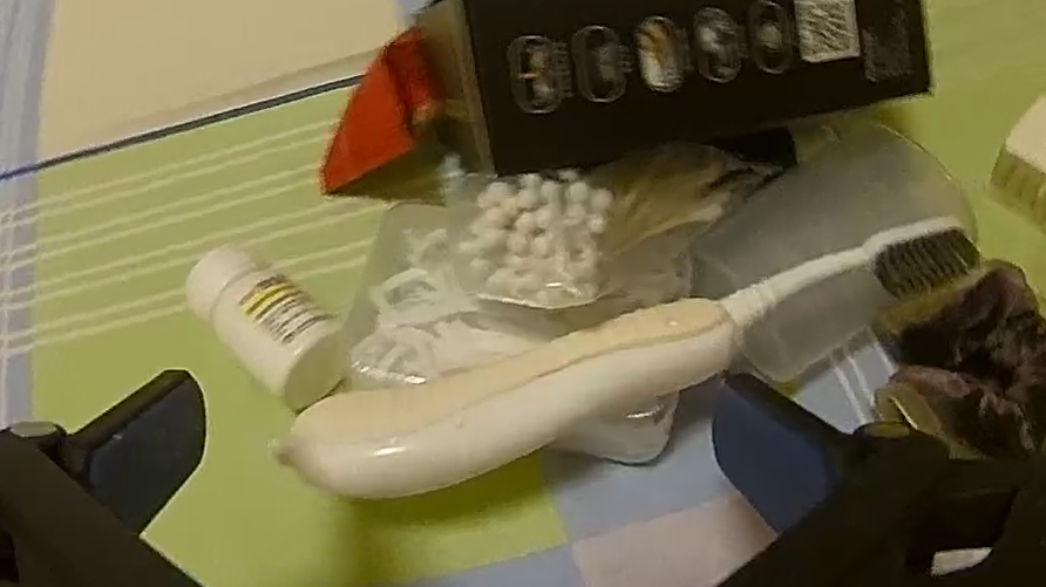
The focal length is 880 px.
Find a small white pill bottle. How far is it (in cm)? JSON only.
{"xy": [269, 320], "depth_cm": 22.7}
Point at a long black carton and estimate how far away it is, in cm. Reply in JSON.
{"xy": [691, 62], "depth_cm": 20.3}
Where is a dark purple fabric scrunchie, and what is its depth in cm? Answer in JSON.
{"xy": [984, 349], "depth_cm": 19.3}
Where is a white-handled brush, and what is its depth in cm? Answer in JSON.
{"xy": [527, 396], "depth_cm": 18.5}
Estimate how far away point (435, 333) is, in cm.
22.2
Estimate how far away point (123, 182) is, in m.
0.295
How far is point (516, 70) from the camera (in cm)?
19.6
